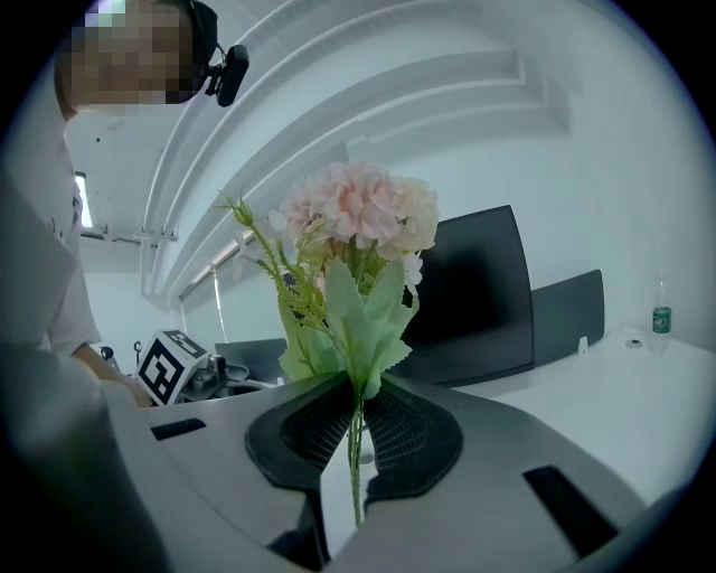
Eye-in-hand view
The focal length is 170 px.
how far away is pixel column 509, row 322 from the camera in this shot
10.5 in from the camera.
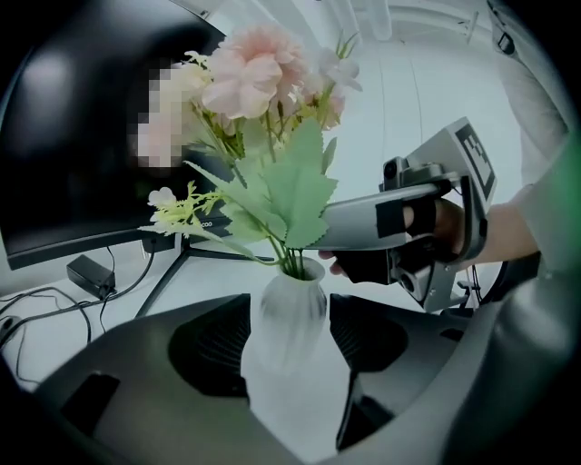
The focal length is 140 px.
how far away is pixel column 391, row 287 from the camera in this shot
11.2 in from the camera.
